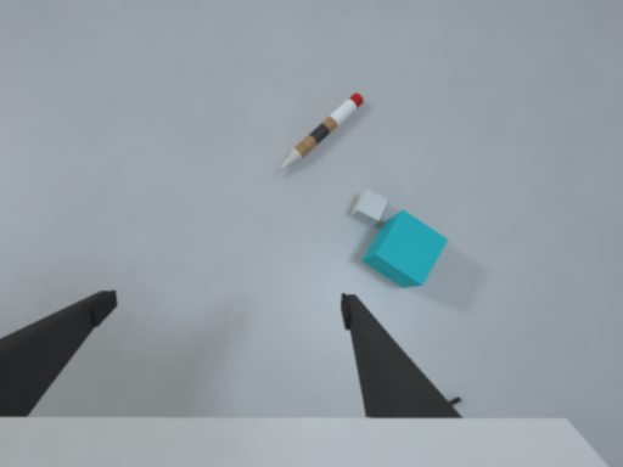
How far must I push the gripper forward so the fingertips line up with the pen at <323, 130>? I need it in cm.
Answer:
approx. 19.0 cm
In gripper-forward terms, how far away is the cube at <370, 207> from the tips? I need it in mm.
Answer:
approx. 157 mm
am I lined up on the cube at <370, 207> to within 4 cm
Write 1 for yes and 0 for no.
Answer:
0
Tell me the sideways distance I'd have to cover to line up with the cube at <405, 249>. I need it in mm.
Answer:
100 mm to the right
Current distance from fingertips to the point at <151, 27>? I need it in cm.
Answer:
approx. 27.9 cm
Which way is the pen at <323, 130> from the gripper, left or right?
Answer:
right
